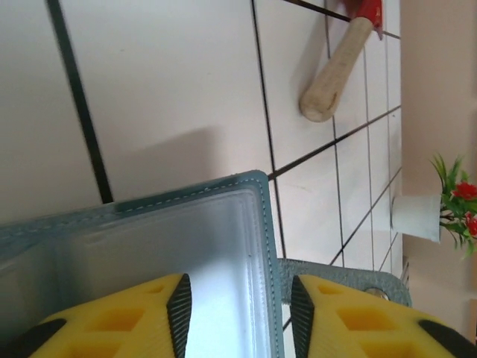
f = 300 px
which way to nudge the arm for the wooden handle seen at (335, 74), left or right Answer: Right
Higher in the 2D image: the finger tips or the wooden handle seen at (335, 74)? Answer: The wooden handle seen at (335, 74)
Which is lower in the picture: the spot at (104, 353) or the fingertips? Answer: The spot at (104, 353)
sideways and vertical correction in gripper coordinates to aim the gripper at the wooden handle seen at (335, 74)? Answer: Right by 2.4 in, up by 1.9 in
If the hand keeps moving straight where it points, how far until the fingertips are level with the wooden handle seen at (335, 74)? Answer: About 5.2 in
